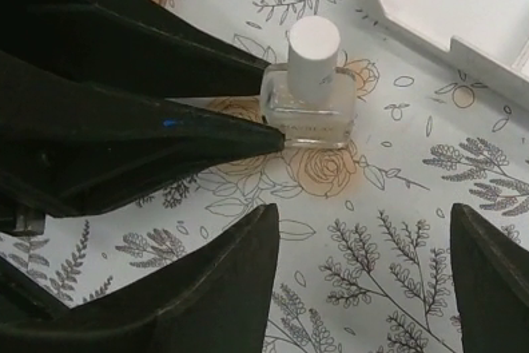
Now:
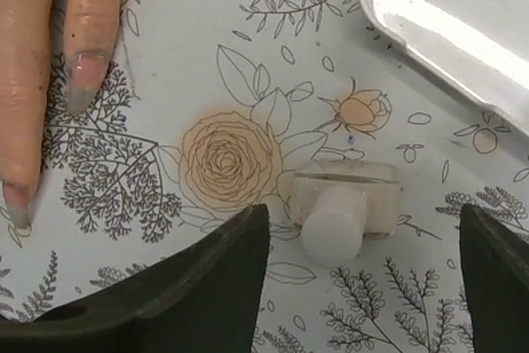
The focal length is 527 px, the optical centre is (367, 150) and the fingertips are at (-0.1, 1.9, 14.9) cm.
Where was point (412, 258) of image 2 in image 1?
[403, 209]
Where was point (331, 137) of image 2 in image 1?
[328, 102]
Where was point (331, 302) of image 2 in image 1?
[330, 257]
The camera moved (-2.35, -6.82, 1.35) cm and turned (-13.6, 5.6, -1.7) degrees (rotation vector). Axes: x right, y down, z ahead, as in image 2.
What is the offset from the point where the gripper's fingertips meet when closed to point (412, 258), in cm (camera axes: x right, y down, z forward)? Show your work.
Same point in image 1: (403, 209)
Lens distortion: small
Corrected for the turn = (403, 209) rotated by (13.6, -5.6, 1.7) degrees = (351, 84)
Shift in y = 84 − 258 = -174 px
Pixels from centre = 84 − 150 = -66 px
Depth = (focal length × move down − pixels from centre × move ahead) / shift = (527 × (-6.82) − (-66) × 1.35) / (-174) = (-3594.14 − (-89.1)) / (-174) = -3505.04 / (-174) = 20.1 cm
Right of the camera = (x − centre x) × depth / focal length = (412 − 367) × 20.1 / 527 = 1.7 cm
Down from the camera = (y − centre y) × depth / focal length = (258 − 150) × 20.1 / 527 = 4.1 cm
Offset = (right, down, depth) − fingertips = (1.7, 4.1, 20.1) − (-0.1, 1.9, 14.9) = (1.8, 2.2, 5.2) cm
Between the fingers? no
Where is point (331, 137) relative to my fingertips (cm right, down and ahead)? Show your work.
Same point in image 1: (328, 102)
Lens distortion: small
Corrected for the turn = (328, 102) rotated by (13.6, -5.6, 1.7) degrees = (275, -33)
Shift in y = -33 − 137 = -170 px
Pixels from centre = -33 − 150 = -183 px
Depth = (focal length × move down − pixels from centre × move ahead) / shift = (527 × (-6.82) − (-183) × 1.35) / (-170) = (-3594.14 − (-247.05)) / (-170) = -3347.09 / (-170) = 19.7 cm
Right of the camera = (x − centre x) × depth / focal length = (331 − 367) × 19.7 / 527 = -1.3 cm
Down from the camera = (y − centre y) × depth / focal length = (137 − 150) × 19.7 / 527 = -0.5 cm
Offset = (right, down, depth) − fingertips = (-1.3, -0.5, 19.7) − (-0.1, 1.9, 14.9) = (-1.2, -2.4, 4.8) cm
Between the fingers? no
